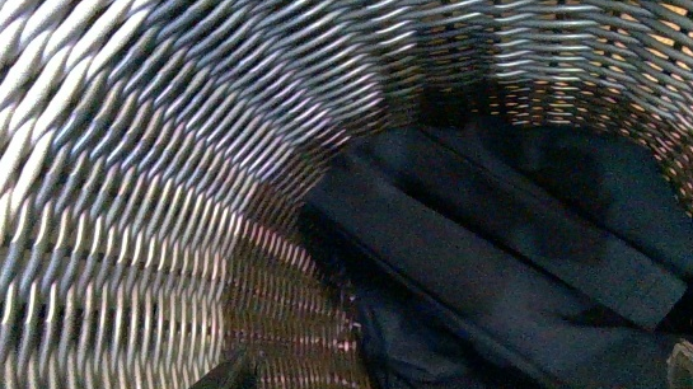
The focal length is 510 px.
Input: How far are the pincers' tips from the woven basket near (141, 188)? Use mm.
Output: About 222 mm.
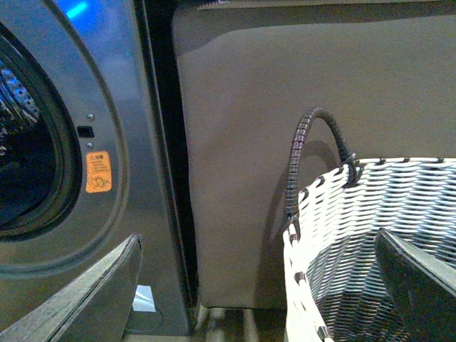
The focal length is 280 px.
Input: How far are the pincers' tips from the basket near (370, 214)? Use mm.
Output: About 350 mm.
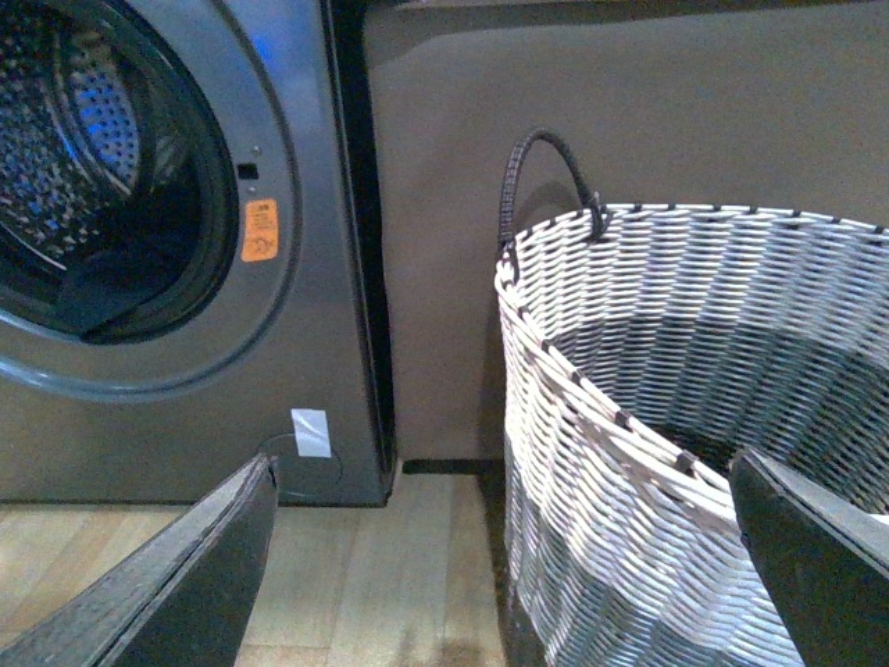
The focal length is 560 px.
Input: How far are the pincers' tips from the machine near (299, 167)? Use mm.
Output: About 426 mm.
